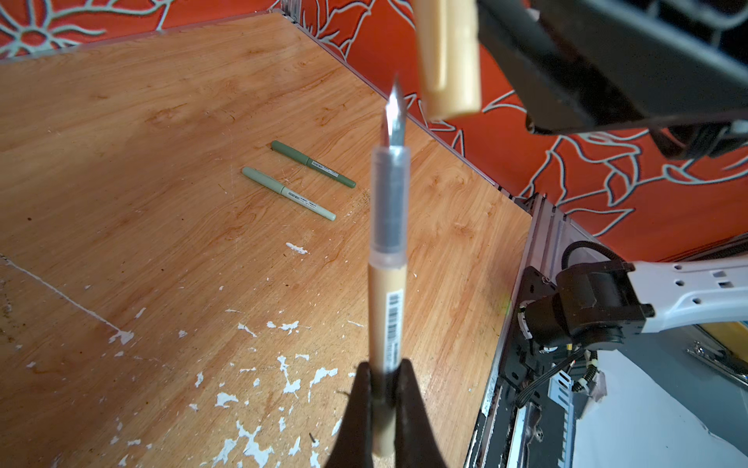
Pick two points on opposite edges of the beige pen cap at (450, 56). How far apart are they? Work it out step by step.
Physical size ≈ 1.3 cm
Edges: (418, 60), (479, 54)
Apparent size = sqrt((479 - 418)^2 + (60 - 54)^2) = 61 px
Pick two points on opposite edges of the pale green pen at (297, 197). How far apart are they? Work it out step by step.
Physical size ≈ 14.1 cm
Edges: (242, 168), (335, 217)
Apparent size = sqrt((335 - 242)^2 + (217 - 168)^2) = 105 px
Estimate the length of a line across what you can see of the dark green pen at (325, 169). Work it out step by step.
Physical size ≈ 14.0 cm
Edges: (271, 143), (355, 184)
Apparent size = sqrt((355 - 271)^2 + (184 - 143)^2) = 93 px
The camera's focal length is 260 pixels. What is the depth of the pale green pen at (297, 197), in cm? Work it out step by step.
Distance from the camera = focal length * physical size / apparent size = 260 * 14.1 / 105 = 34.9 cm
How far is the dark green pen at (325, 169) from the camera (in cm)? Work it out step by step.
Distance from the camera = focal length * physical size / apparent size = 260 * 14.0 / 93 = 39.1 cm
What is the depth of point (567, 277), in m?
0.326
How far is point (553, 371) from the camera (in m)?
0.350
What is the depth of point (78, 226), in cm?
27.1
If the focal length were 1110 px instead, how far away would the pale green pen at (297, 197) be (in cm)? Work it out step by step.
Distance from the camera = focal length * physical size / apparent size = 1110 * 14.1 / 105 = 149.1 cm
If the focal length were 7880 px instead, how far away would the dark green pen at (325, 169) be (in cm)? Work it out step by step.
Distance from the camera = focal length * physical size / apparent size = 7880 * 14.0 / 93 = 1186.2 cm
